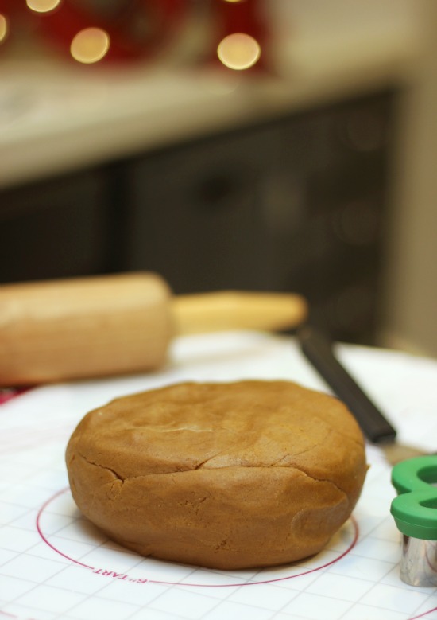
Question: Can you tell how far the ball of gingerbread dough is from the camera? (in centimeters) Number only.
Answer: 61.2

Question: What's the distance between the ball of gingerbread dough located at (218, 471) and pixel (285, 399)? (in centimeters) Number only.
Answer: 8.3

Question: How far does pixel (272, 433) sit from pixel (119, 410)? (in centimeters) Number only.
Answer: 8.7

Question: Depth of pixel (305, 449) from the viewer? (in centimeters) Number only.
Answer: 63.0

